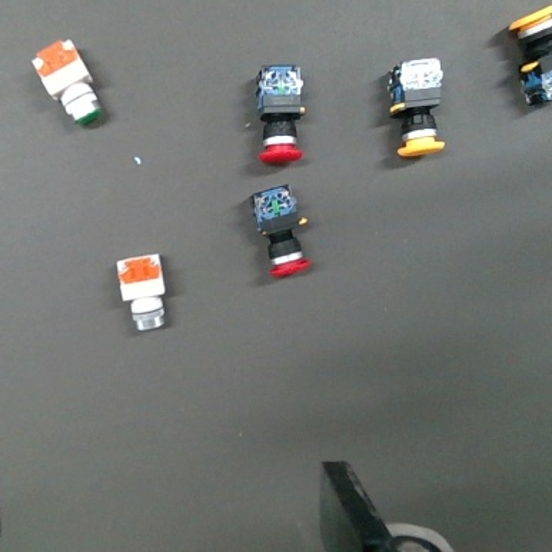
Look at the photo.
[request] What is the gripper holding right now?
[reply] Nothing
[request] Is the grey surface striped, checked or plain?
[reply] Plain
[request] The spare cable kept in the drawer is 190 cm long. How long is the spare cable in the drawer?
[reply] 190 cm
[request] Quick one: is the white buttons located at 66,76 under 6.4cm wide? (yes/no)
[reply] yes
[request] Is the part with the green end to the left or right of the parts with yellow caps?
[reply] Left
[request] Distance of the white buttons located at 66,76 from the lens (cm)?
[reply] 45.4
